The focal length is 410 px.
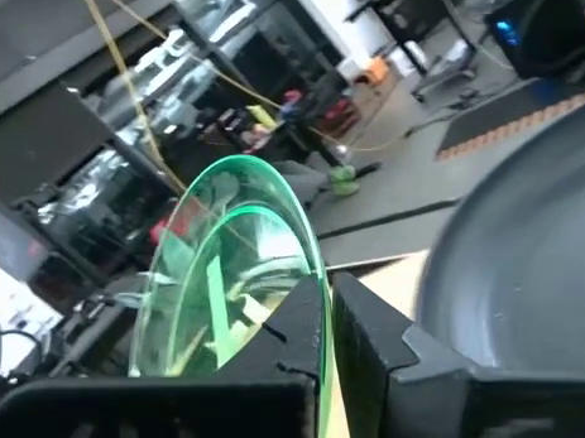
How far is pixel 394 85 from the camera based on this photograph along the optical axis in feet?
15.526

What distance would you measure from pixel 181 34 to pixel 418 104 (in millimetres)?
2412

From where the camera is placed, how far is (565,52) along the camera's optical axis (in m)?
2.301

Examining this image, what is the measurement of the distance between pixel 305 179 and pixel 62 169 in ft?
6.559

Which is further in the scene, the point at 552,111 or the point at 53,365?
the point at 552,111

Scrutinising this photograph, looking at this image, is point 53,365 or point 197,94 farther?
point 197,94

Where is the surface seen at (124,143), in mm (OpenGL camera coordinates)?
(-1475, 665, -3591)

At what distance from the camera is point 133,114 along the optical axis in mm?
3745

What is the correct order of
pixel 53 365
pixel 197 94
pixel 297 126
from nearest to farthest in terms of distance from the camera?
1. pixel 53 365
2. pixel 297 126
3. pixel 197 94

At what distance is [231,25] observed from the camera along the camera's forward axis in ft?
14.127

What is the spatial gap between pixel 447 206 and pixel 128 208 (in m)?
2.563

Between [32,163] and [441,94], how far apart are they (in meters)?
3.406

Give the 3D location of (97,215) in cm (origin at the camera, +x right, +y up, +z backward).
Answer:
(-160.1, 3.1, -335.8)

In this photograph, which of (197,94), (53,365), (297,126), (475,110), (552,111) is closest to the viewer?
(53,365)

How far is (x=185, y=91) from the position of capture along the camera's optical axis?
3.995 m

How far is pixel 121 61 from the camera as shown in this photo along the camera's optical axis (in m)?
3.755

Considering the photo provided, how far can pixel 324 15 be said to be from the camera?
4.524m

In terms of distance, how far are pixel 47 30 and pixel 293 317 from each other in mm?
4254

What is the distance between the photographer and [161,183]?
3.651 m

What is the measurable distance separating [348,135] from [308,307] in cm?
443.7

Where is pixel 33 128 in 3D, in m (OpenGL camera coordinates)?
(-2.086, 0.733, -3.271)

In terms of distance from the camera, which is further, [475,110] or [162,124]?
[162,124]

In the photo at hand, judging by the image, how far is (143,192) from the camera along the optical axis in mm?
3565
